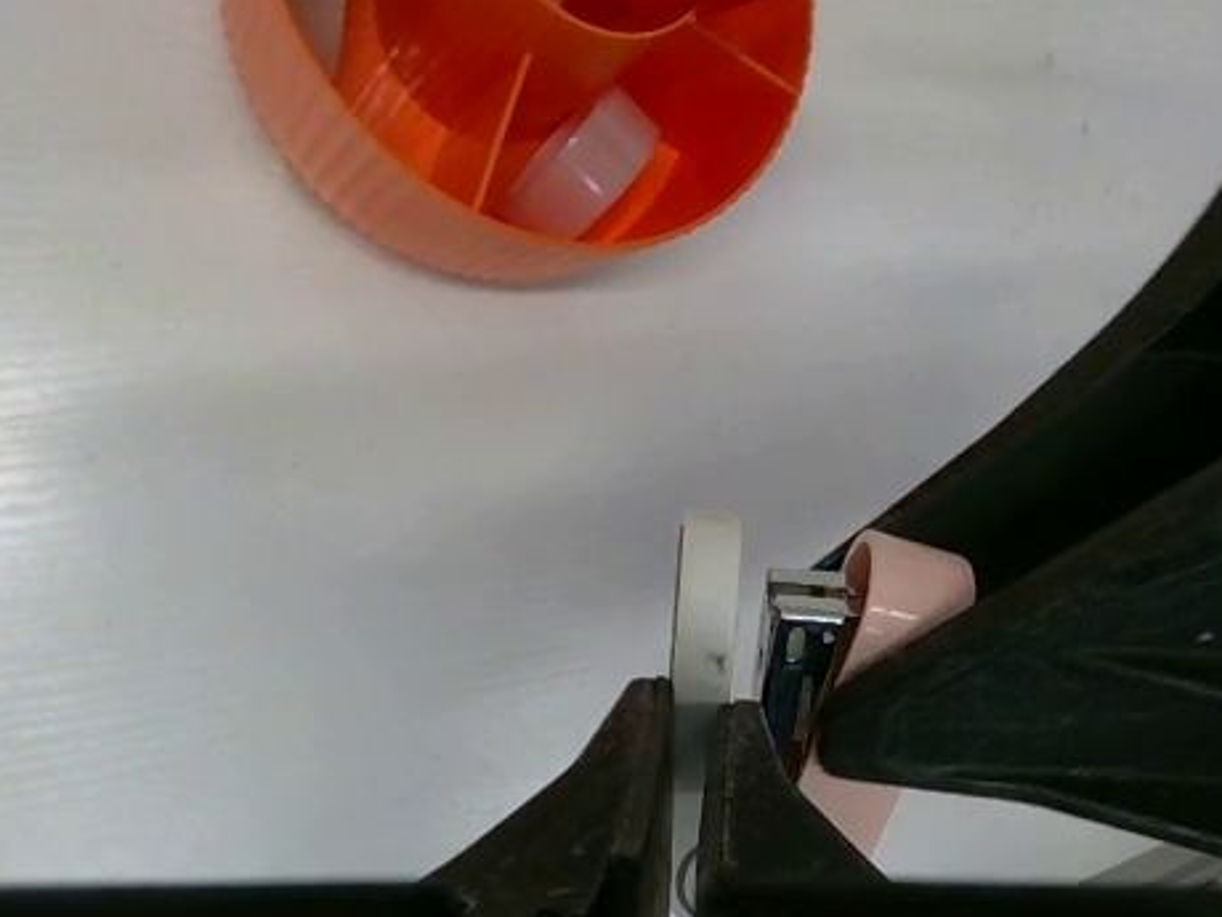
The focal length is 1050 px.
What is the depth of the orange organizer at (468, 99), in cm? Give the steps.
Real span ≈ 14.5 cm
Edge pixels: (259, 114), (792, 114)
Apparent span = 792 - 259 = 533 px
Distance = focal length × real span / apparent span = 1050 × 14.5 / 533 = 28.6 cm
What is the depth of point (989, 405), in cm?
47.0
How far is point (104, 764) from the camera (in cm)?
30.5
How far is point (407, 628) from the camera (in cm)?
34.6
